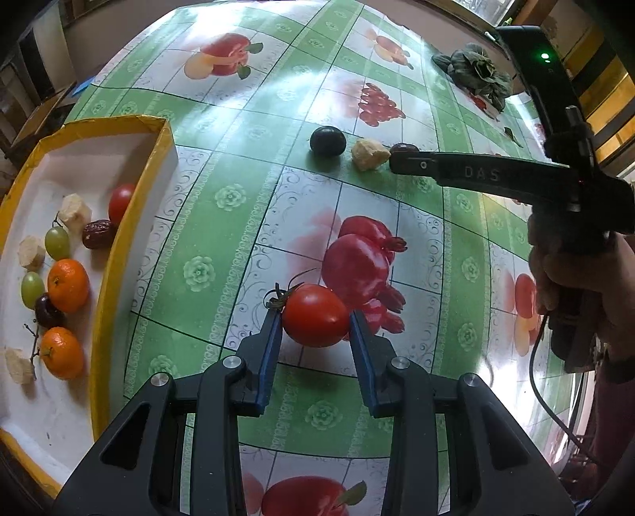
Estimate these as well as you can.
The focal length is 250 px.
<question>Hey, which is nearer the camera, the chunk or the red tomato?</question>
<answer>The red tomato.</answer>
<question>Compared to 5 centimeters, is the red tomato wider?</question>
<answer>no</answer>
<question>Which one's further back, the yellow-rimmed white box or the plum?</question>
<answer>The plum is further.</answer>
